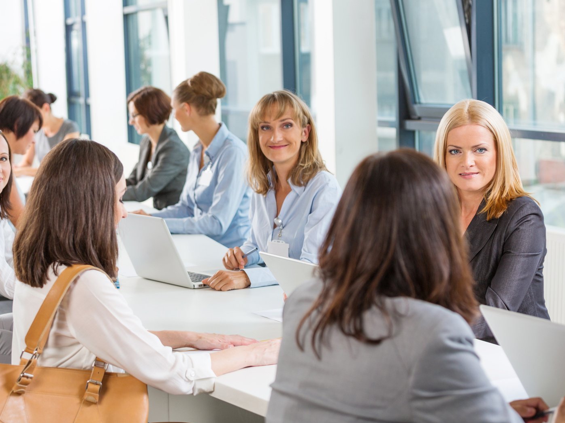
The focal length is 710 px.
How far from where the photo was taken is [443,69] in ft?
13.6

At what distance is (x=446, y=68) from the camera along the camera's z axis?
413 centimetres

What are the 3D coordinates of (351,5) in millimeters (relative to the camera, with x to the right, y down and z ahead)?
(410, -1219, 4184)

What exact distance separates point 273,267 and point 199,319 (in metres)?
0.32

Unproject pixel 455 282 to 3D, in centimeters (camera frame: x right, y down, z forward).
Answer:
(26, 11, 105)

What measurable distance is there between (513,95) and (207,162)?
1617mm

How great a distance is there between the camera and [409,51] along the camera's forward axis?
4306 millimetres

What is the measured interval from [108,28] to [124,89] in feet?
2.33

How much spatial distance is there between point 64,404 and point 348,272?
75cm

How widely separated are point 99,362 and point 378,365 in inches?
29.1

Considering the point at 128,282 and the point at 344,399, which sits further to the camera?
the point at 128,282

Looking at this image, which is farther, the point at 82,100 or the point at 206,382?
the point at 82,100

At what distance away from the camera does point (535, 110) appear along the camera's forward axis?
3.57 meters

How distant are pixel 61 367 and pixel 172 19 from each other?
17.2ft

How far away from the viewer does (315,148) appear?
2735 millimetres

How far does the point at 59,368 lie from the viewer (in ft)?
4.80

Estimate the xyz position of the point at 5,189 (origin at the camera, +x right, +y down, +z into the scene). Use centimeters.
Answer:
(-104, -8, 266)

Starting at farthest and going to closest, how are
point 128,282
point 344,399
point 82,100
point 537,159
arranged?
point 82,100
point 537,159
point 128,282
point 344,399

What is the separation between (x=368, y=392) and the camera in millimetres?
991

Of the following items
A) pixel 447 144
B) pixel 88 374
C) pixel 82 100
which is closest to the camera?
pixel 88 374

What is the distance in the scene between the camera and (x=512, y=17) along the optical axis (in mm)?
3527

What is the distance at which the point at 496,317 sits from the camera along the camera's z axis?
50.8 inches
